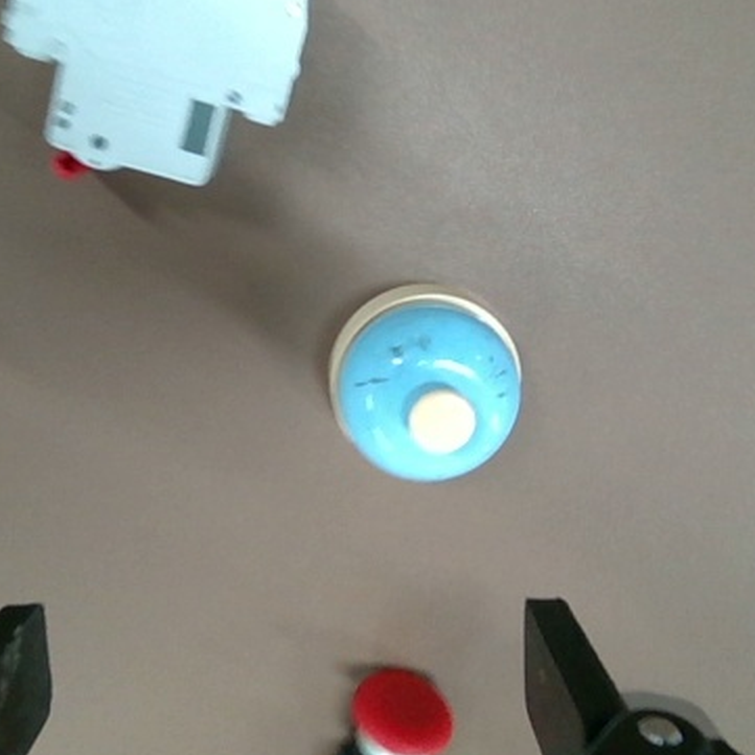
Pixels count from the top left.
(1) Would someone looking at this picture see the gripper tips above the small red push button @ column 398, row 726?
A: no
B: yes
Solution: B
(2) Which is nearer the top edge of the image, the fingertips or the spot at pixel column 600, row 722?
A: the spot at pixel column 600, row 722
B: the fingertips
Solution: B
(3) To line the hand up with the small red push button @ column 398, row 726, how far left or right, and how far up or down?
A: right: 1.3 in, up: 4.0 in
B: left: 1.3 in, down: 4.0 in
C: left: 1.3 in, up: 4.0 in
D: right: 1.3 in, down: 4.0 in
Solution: D
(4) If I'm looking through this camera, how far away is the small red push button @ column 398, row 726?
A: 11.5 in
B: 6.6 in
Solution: A
